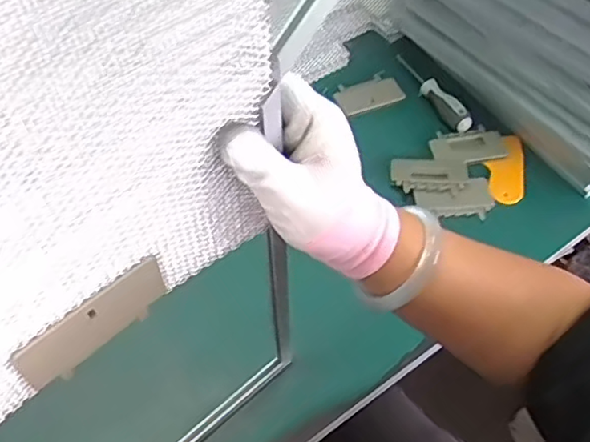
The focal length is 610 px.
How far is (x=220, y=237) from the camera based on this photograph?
0.37 meters

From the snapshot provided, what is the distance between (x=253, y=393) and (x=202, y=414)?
0.05 metres

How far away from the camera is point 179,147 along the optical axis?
0.967 feet

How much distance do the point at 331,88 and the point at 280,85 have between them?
0.49 metres

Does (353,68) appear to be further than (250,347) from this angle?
Yes

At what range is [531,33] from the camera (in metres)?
0.60

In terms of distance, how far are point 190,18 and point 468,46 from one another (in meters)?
0.51

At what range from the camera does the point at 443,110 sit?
75.2cm

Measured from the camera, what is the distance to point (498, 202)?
2.252 feet

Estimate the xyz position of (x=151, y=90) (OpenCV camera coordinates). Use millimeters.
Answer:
(-61, -56, 261)

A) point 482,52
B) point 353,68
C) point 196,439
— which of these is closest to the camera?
point 196,439

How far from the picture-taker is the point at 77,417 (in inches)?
21.00

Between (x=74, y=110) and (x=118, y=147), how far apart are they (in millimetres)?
27

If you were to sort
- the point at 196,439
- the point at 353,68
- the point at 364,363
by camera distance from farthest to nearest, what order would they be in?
the point at 353,68
the point at 364,363
the point at 196,439

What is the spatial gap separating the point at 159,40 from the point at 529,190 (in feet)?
1.78

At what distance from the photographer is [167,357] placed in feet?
1.80

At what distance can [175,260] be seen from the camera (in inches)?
13.75

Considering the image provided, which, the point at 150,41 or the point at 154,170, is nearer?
the point at 150,41

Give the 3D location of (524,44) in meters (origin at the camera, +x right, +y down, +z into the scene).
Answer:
(0.232, -0.179, 0.615)

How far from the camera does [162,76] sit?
0.26m

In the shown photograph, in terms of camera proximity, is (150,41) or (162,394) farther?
(162,394)

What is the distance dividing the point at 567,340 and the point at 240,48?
11.48 inches

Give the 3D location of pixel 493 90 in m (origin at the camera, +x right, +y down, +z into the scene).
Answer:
(0.227, -0.150, 0.696)
